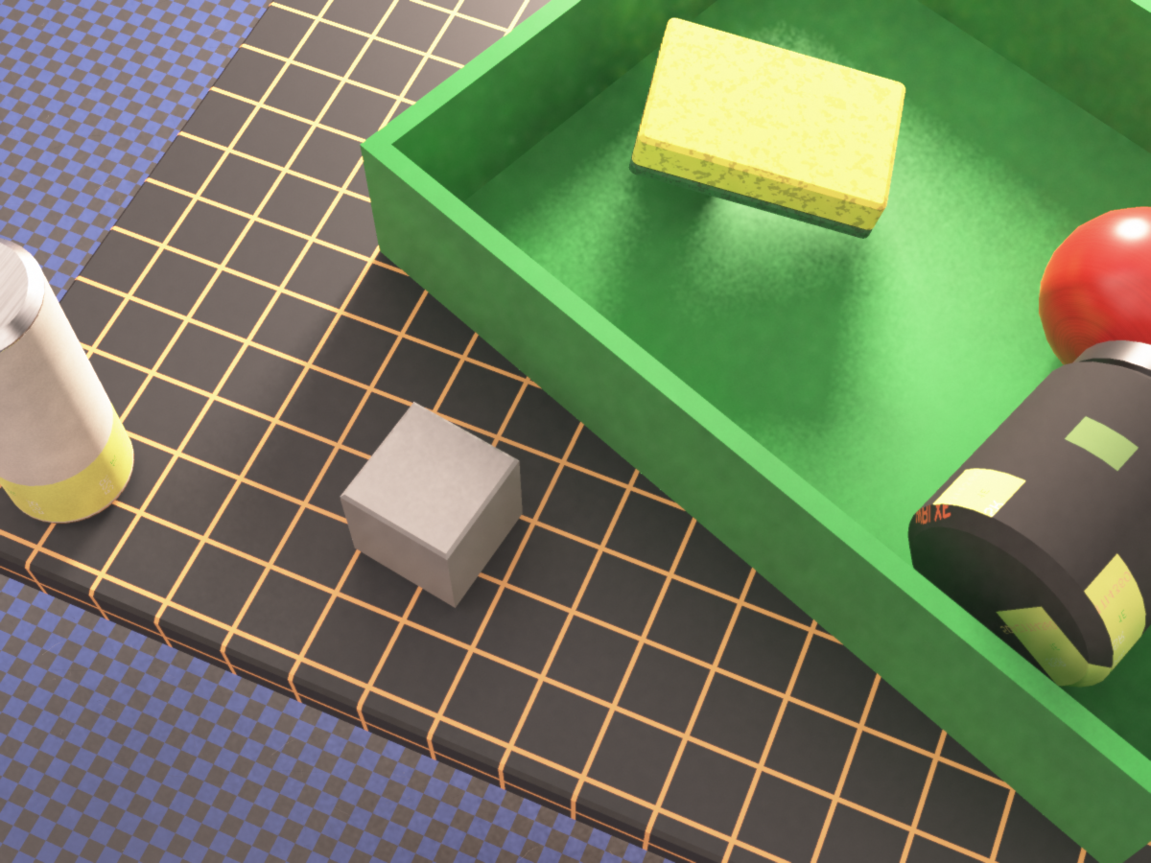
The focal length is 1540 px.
**Question:** depth from camera for the cube at [434, 503]
**Answer:** ~585 millimeters.

**Question:** Please tell me the depth of the point at [556, 68] as seen from the camera.
**Answer:** ~697 millimeters.

**Question:** Are the camera and the point at [30, 332] less than 220 millimeters apart? Write 1 for yes and 0 for no.
**Answer:** 0

**Question:** Depth reading at the point at [424, 521]?
**Answer:** ~581 millimeters.

